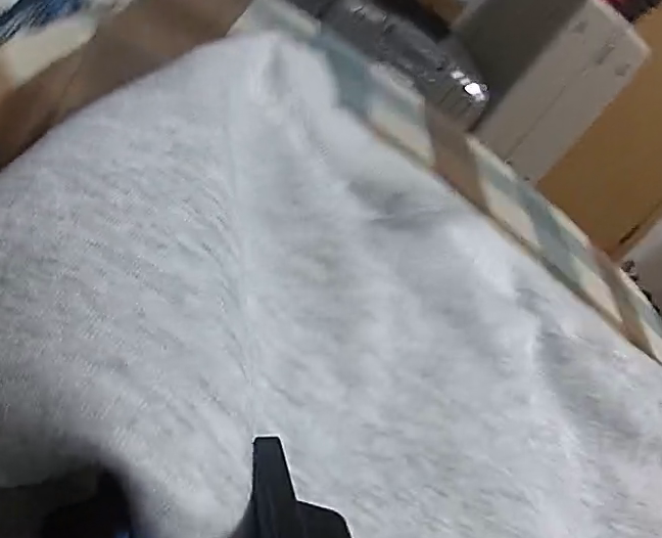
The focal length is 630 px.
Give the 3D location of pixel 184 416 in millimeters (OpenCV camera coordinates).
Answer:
(-24, 25, 103)

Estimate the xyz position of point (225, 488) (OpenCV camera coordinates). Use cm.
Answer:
(-1.6, 3.6, 9.8)

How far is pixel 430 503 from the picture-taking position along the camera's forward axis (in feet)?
0.661

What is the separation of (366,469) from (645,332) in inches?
22.77

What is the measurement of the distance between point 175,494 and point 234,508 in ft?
0.034

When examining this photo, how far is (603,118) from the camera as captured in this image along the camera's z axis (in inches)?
84.49

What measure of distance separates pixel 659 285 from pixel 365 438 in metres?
2.438

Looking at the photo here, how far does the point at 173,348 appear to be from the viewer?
0.114 metres

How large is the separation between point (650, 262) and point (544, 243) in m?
2.082

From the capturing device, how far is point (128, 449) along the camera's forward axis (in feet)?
0.306

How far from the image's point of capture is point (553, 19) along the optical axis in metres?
1.636

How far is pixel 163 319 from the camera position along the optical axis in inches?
4.67

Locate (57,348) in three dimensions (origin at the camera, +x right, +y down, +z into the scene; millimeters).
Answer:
(-47, 14, 103)

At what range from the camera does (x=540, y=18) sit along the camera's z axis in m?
1.690

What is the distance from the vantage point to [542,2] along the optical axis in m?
1.713

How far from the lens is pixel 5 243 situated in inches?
4.66

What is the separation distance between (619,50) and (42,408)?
6.030ft
